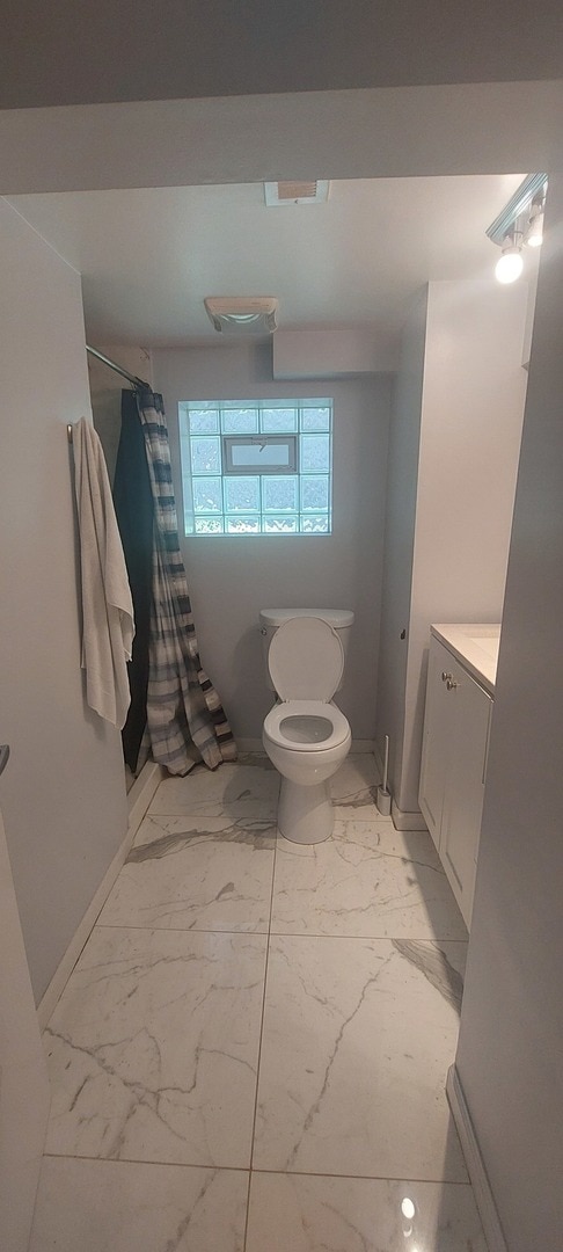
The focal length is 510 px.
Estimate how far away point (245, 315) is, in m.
1.744
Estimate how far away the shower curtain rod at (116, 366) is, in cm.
196.4
